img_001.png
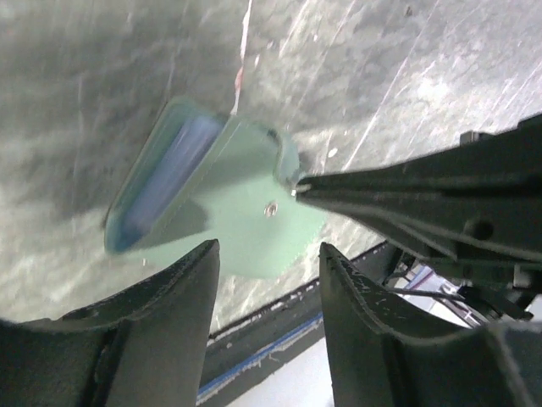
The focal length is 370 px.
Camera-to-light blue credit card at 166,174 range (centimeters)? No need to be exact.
16

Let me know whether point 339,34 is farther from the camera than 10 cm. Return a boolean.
True

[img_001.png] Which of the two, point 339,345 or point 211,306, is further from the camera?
point 211,306

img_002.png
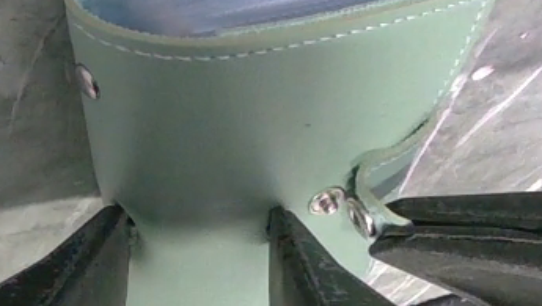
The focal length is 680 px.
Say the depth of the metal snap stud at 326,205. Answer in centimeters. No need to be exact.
15

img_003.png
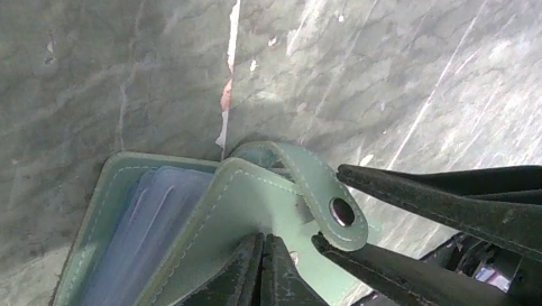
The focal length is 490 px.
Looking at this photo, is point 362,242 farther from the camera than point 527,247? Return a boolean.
True

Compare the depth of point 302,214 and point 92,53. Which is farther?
point 302,214

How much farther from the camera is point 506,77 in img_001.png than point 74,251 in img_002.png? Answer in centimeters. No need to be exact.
27

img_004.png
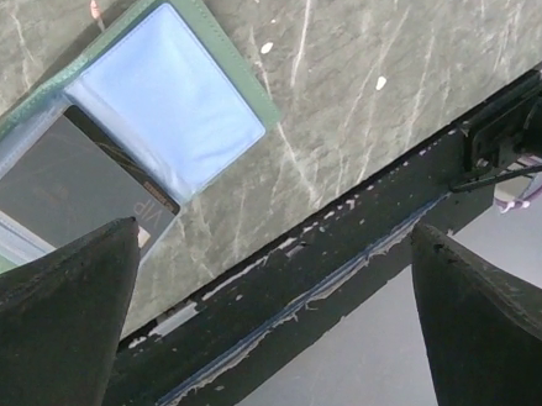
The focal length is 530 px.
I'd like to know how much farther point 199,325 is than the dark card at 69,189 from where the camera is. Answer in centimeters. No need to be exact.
12

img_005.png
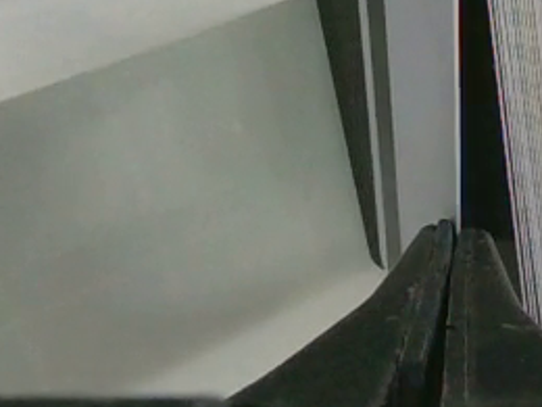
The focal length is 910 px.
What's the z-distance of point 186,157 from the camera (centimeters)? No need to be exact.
20

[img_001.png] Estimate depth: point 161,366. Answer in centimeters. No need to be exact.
8

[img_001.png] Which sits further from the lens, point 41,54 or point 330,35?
point 330,35

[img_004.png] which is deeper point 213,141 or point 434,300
point 213,141

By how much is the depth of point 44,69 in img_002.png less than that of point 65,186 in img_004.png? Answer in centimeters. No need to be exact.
12

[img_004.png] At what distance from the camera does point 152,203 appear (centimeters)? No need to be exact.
28

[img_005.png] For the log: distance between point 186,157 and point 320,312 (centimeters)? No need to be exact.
5

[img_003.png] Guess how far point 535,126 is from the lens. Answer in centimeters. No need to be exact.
38

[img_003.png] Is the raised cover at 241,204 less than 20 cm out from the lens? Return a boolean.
True

